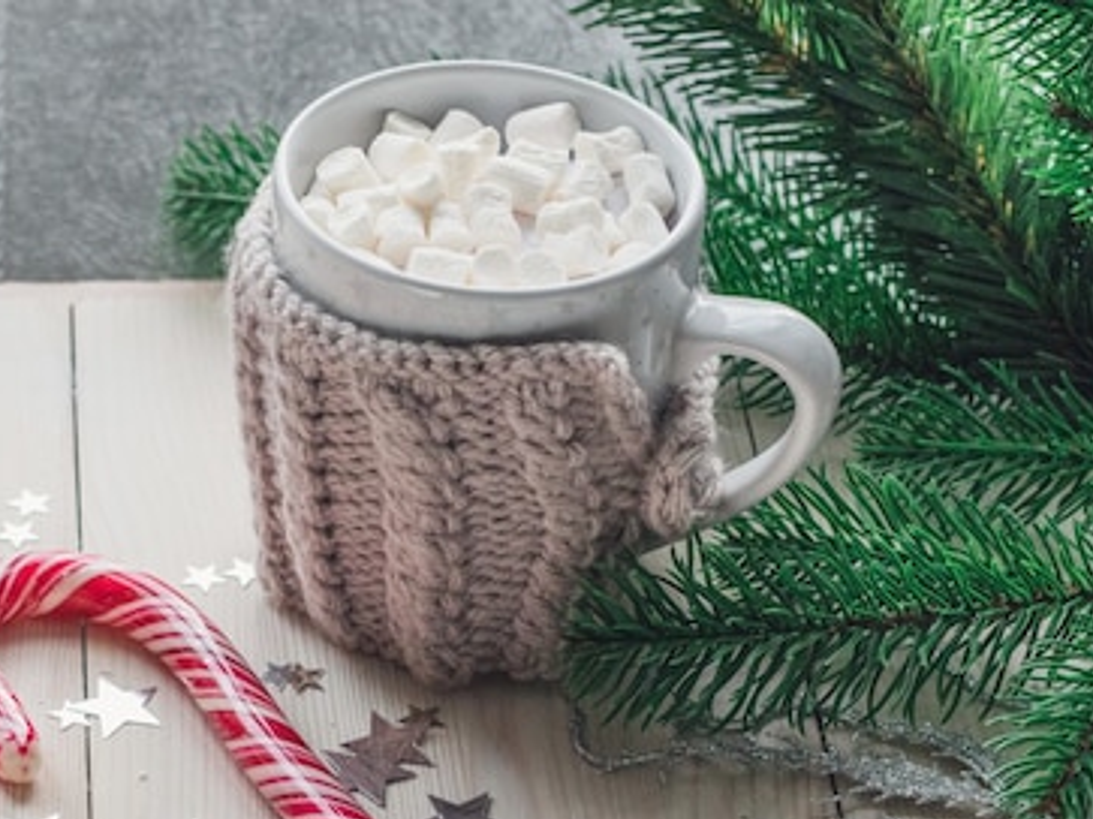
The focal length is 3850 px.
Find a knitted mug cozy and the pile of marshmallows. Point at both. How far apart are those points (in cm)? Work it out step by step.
Knitted mug cozy: at (447, 477), depth ~ 75.4 cm
Pile of marshmallows: at (495, 197), depth ~ 75.6 cm
Gap across the image ~ 5.6 cm
Depth gap = 75.6 - 75.4 = 0.2 cm
Straight-line distance = sqrt(gap across the image**2 + depth gap**2) = sqrt(5.6**2 + 0.2**2) = 5.6 cm
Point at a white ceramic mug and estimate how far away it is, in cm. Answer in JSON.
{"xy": [567, 308], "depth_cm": 73.3}
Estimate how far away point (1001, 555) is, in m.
0.762
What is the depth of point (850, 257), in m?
0.859
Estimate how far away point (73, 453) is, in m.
0.865
